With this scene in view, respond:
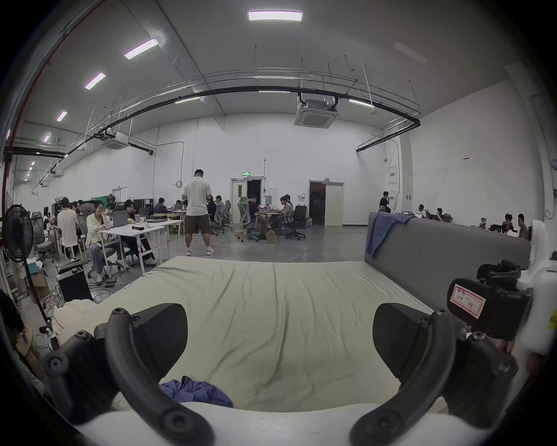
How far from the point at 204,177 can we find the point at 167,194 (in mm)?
2262

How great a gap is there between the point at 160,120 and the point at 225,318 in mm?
9628

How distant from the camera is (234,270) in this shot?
131.4 centimetres

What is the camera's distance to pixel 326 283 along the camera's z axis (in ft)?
3.693

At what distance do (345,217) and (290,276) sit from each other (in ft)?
23.238

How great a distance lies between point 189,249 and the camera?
3.191m

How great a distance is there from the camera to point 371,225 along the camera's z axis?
142.5 cm

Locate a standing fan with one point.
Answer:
[18, 235]

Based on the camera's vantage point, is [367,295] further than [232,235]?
No

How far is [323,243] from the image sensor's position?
14.657 feet

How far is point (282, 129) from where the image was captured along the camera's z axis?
694.0 centimetres

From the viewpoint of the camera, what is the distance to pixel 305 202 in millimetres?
7400

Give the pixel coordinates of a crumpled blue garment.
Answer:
[195,390]

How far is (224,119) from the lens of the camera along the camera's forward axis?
22.006ft

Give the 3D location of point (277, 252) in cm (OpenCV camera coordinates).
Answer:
(-3.3, 62.8, 354.4)

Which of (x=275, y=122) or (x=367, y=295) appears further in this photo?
(x=275, y=122)

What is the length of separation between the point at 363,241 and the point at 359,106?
548.1cm

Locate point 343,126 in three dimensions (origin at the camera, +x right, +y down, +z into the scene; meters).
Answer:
(3.209, -4.821, 6.914)

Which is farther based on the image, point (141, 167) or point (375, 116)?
point (141, 167)
